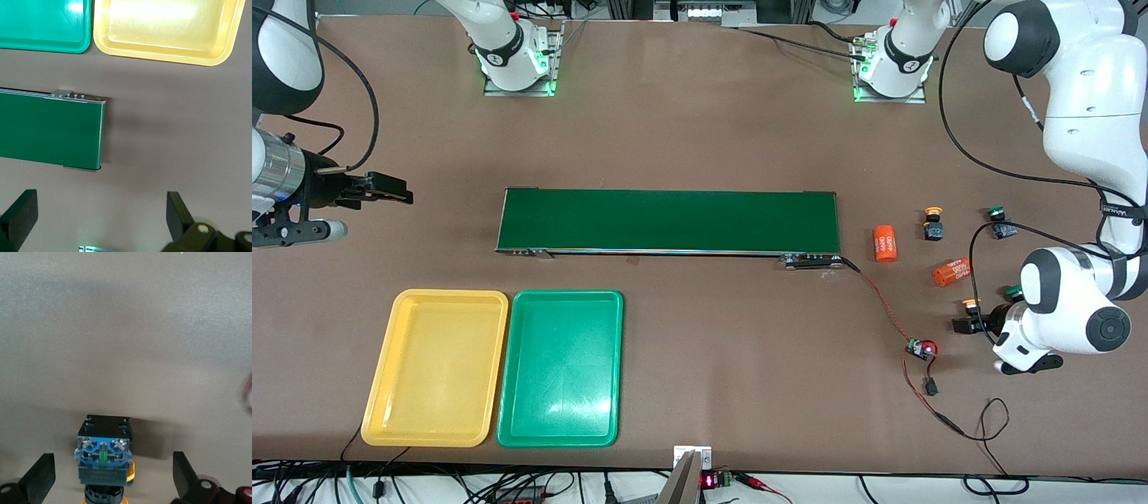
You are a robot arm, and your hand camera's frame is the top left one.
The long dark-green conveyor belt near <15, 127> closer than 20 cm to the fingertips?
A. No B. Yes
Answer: A
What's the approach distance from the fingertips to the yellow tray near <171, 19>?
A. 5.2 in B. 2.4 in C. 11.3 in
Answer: C
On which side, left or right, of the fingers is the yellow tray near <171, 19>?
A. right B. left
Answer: A
